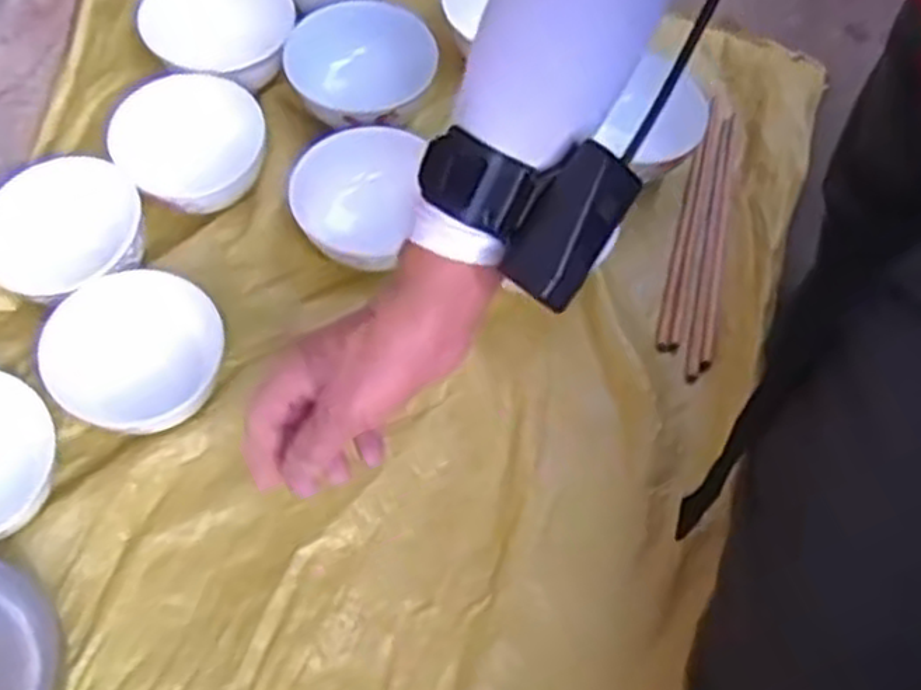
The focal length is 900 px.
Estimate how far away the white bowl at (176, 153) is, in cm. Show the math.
Endpoints: (105, 144), (266, 144)
Actual span ≈ 11.7 cm
Apparent span = 266 - 105 = 161 px
Depth = focal length · actual span / apparent span = 900 · 11.7 / 161 = 65.4 cm
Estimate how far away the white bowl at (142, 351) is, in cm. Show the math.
Endpoints: (35, 352), (224, 351)
Actual span ≈ 12.6 cm
Apparent span = √((224 - 35)² + (352 - 351)²) = 189 px
Depth = focal length · actual span / apparent span = 900 · 12.6 / 189 = 60.0 cm
